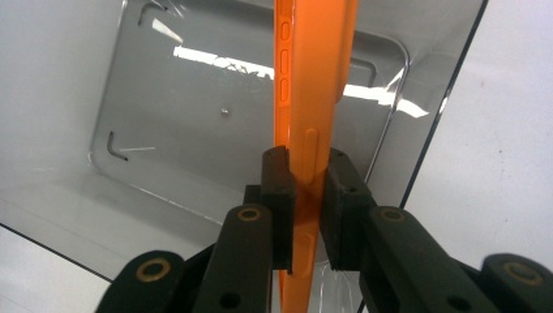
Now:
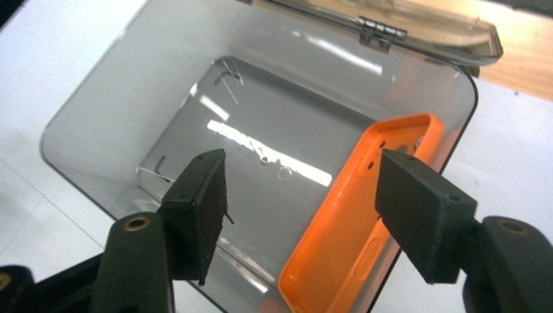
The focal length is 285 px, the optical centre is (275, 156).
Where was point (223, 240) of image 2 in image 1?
[205, 210]
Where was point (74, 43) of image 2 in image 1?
out of view
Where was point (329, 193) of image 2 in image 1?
hidden
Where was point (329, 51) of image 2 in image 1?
out of view
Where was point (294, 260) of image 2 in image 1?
hidden
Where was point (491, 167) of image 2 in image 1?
[501, 59]
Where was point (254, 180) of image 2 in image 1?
[221, 137]
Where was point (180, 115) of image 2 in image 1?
[112, 77]
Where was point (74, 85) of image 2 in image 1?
out of view
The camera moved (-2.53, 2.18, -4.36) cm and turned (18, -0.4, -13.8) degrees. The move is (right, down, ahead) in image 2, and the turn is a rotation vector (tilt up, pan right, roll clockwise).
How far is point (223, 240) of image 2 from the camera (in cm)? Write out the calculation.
Same point in image 1: (205, 210)
Lens distortion: small
With the camera's turn undone = (205, 210) rotated by (-18, 0.4, 13.8) degrees = (176, 290)
Shift in y = 290 - 240 = 50 px
Pixels from centre = 290 - 156 = 134 px
Depth = (focal length * move down - pixels from centre * move ahead) / shift = (285 * 2.18 - 134 * (-4.36)) / 50 = (621.3 - (-584.24)) / 50 = 1205.54 / 50 = 24.1 cm
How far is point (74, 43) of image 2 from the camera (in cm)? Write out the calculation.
Same point in image 1: out of view, so can't triangulate
Depth: about 36.0 cm
